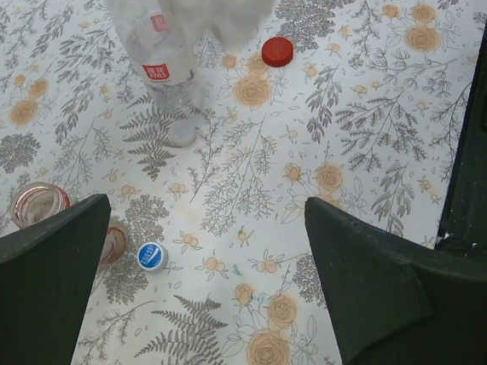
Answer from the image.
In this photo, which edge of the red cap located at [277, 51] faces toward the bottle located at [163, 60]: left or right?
Left.
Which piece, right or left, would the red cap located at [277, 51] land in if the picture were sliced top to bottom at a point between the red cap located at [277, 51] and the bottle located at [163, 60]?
Right.
